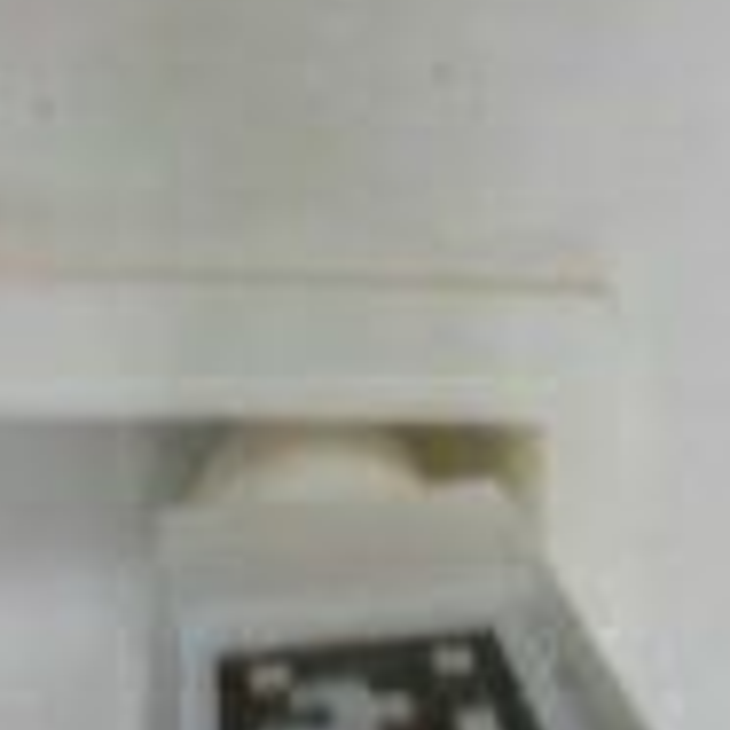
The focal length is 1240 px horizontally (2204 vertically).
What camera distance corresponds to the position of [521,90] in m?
0.12

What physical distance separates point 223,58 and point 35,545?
0.04 m

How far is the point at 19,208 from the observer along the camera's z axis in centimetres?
11.6

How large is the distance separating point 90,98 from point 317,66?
22mm

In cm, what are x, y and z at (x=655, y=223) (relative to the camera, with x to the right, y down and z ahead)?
(2.8, -0.8, 12.2)

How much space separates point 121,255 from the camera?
117 millimetres

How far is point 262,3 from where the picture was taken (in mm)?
116

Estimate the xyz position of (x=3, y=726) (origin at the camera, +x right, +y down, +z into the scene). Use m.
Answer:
(-0.040, 0.023, 0.137)

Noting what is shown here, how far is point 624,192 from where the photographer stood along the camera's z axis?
12.1 centimetres

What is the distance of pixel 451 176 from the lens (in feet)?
0.39

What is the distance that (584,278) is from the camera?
0.398ft

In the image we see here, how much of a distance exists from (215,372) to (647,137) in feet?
0.14

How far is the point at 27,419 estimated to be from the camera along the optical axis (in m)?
0.13

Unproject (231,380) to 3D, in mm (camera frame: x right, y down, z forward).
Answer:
(-13, 1, 118)

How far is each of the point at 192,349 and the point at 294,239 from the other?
1.1cm

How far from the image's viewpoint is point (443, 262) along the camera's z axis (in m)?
0.12
